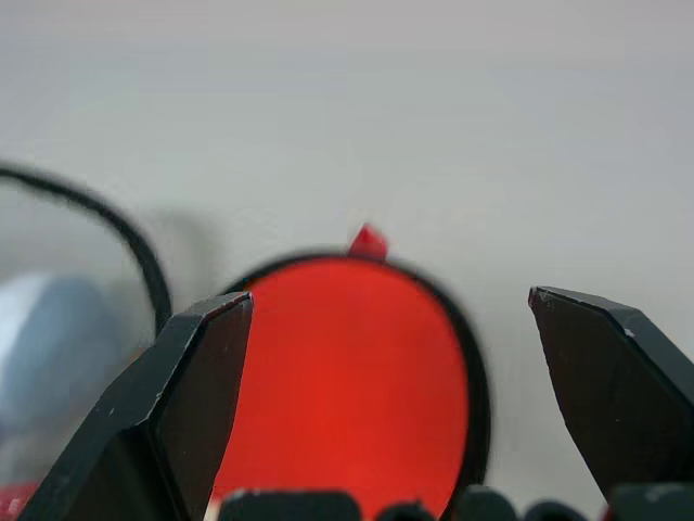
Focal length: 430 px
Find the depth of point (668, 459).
around 2.4 in
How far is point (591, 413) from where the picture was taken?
around 3.0 in
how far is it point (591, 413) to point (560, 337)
around 0.7 in
